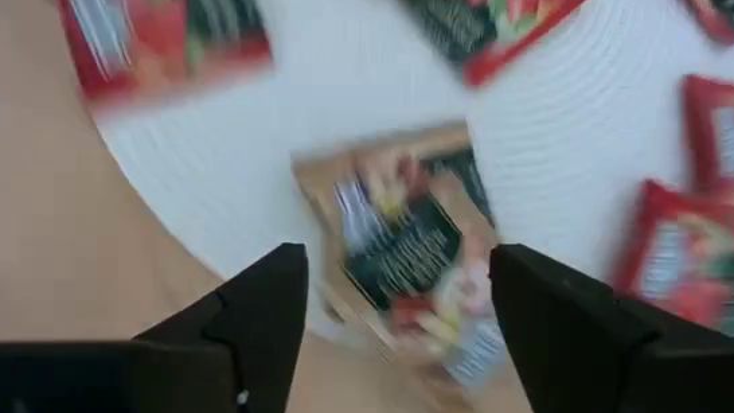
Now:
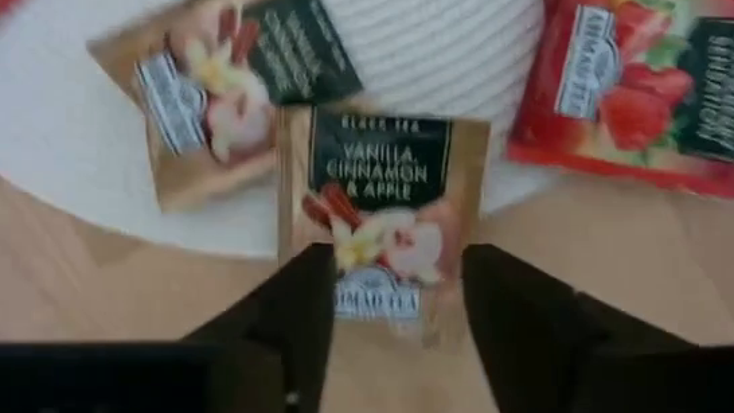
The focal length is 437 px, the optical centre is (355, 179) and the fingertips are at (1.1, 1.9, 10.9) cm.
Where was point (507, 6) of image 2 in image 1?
[604, 202]
